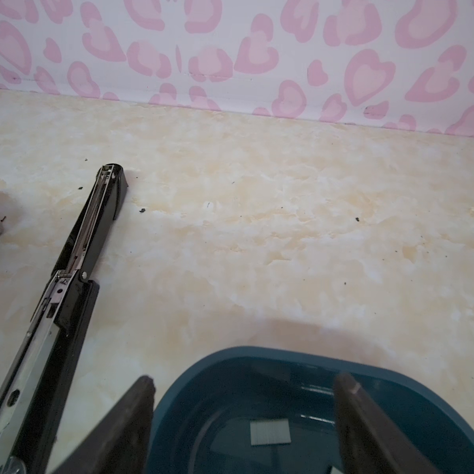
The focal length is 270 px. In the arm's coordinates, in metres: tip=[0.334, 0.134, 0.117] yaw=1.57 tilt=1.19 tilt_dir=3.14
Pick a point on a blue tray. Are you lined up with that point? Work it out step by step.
Blue tray: pixel (245, 384)
Where the gripper would land if lowered straight down: (239, 433)
Gap right in the image ≈ 0.004 m
Gap up in the image ≈ 0.020 m
Image right, in the arm's axes = (cos(yaw), sin(yaw)) = (cos(1.57), sin(1.57)) = (0.001, 1.000)
Image up, in the arm's axes = (-sin(yaw), cos(yaw)) = (-1.000, 0.001)
Move = gap right × image right + gap up × image up = 0.004 × (0.001, 1.000) + 0.020 × (-1.000, 0.001) = (-0.020, 0.004) m
New position = tip + move = (0.334, 0.134) + (-0.020, 0.004) = (0.314, 0.138) m
Distance to move = √((-0.020)² + 0.004²) = 0.02040 m
Lined up (within 0.02 m)? 0.02040 ≥ 0.02, so no
